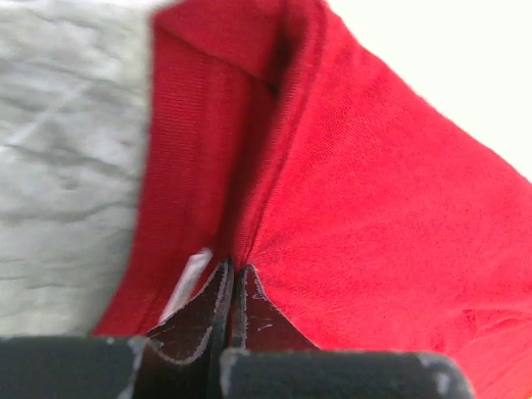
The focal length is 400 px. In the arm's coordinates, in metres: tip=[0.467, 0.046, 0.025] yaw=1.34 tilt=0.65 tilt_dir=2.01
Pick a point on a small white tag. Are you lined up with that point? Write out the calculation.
Small white tag: at (186, 278)
Spot straight below the gripper: (227, 259)
Gap right in the image: about -0.018 m
Gap up in the image: about -0.001 m
Image right, in the arm's axes = (cos(yaw), sin(yaw)) = (cos(1.34), sin(1.34)) = (0.229, 0.973)
Image up, in the arm's axes = (-sin(yaw), cos(yaw)) = (-0.973, 0.229)
Move = gap right * image right + gap up * image up = -0.018 * (0.229, 0.973) + (-0.001) * (-0.973, 0.229) = (-0.003, -0.018) m
New position = tip + move = (0.467, 0.046) + (-0.003, -0.018) = (0.464, 0.028) m
Distance to move = sqrt((-0.003)^2 + (-0.018)^2) = 0.018 m
Lined up (within 0.02 m)? 0.018 < 0.02, so yes
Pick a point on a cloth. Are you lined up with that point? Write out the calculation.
Cloth: at (358, 232)
Spot straight below the gripper: (227, 259)
Gap right in the image: about 0.067 m
Gap up in the image: about -0.005 m (as if seen from straight overhead; perspective puts the point's pixel above the landing spot)
Image right, in the arm's axes = (cos(yaw), sin(yaw)) = (cos(1.34), sin(1.34)) = (0.229, 0.973)
Image up, in the arm's axes = (-sin(yaw), cos(yaw)) = (-0.973, 0.229)
Move = gap right * image right + gap up * image up = 0.067 * (0.229, 0.973) + (-0.005) * (-0.973, 0.229) = (0.020, 0.064) m
New position = tip + move = (0.467, 0.046) + (0.020, 0.064) = (0.487, 0.110) m
Distance to move = sqrt(0.020^2 + 0.064^2) = 0.067 m
Lined up (within 0.02 m)? 0.067 >= 0.02, so no
